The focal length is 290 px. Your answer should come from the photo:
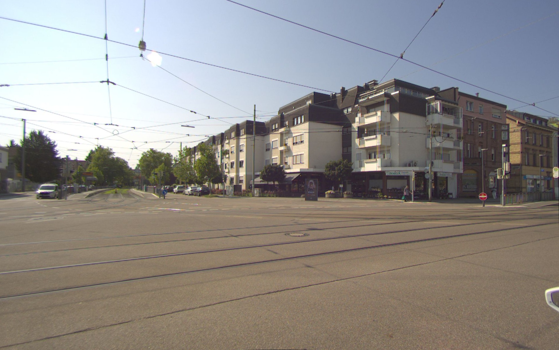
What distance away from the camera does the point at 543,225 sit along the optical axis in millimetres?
11370

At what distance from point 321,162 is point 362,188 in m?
6.56

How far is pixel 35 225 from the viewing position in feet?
30.9

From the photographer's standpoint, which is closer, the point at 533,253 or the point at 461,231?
the point at 533,253

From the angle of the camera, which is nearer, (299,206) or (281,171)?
(299,206)

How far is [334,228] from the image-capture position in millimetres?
9688

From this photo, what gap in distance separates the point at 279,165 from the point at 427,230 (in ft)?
98.3

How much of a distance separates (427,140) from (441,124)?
3303 millimetres

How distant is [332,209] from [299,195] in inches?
690

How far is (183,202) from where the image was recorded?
21.4 meters

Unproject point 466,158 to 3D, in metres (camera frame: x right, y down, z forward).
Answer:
(26.25, -2.56, 40.65)

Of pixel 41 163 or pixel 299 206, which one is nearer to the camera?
pixel 299 206

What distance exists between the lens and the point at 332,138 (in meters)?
41.9

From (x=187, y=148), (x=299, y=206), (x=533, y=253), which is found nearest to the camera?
(x=533, y=253)

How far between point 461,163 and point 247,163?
33.0m

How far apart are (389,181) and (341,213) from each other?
2338 centimetres

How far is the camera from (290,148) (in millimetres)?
43597

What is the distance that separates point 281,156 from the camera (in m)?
45.8

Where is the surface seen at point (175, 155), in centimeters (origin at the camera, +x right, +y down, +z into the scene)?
(-2043, -409, 5542)

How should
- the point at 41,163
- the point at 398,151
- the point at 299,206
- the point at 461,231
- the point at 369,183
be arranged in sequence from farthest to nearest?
the point at 41,163
the point at 369,183
the point at 398,151
the point at 299,206
the point at 461,231

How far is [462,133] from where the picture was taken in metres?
41.2

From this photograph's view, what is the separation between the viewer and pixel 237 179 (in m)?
52.6

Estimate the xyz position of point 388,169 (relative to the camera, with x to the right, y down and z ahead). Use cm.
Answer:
(1260, -91, 3388)
